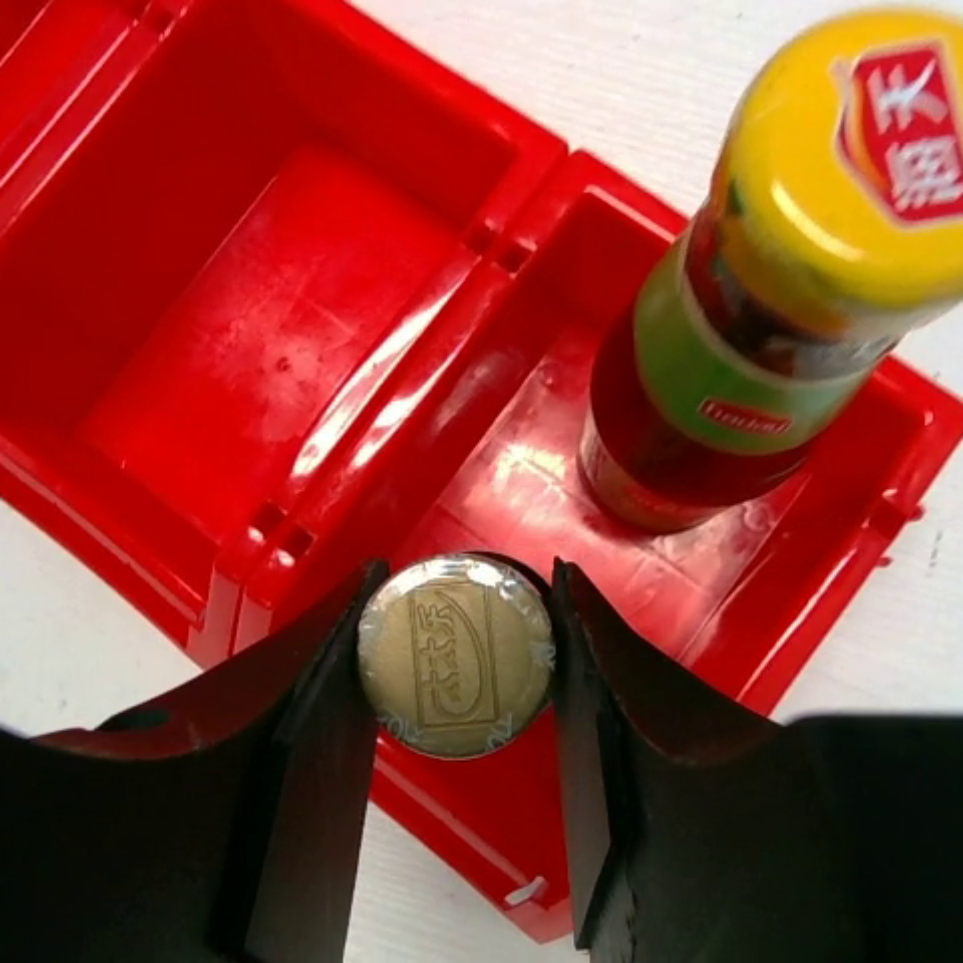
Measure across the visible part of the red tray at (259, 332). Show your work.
Physical span ≈ 24.1 cm
Edge pixels: (18, 158), (793, 674)
Apparent span = √((793 - 18)² + (674 - 158)²) = 931 px
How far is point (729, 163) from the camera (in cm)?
8.2
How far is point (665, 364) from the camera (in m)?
0.128
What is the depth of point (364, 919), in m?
0.257
